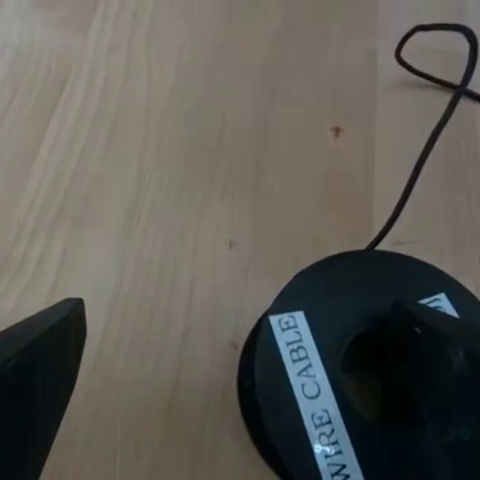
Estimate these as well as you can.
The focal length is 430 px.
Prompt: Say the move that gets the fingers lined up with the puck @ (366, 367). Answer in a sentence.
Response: Adjust 3.1 cm to the right and 1.0 cm down.

